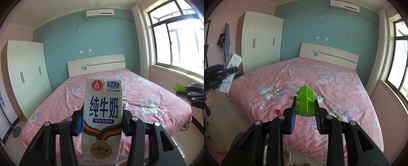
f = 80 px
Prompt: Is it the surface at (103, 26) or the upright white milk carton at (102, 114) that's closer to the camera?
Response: the upright white milk carton at (102, 114)

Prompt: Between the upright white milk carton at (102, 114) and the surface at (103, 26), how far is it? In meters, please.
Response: 2.67 m

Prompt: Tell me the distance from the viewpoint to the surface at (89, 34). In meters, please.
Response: 2.04 m

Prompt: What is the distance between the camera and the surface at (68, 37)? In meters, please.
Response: 2.00 m

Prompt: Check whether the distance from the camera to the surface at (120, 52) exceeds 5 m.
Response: no

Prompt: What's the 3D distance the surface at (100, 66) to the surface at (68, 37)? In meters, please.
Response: 1.44 m

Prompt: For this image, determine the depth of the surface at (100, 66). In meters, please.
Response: 2.33 m

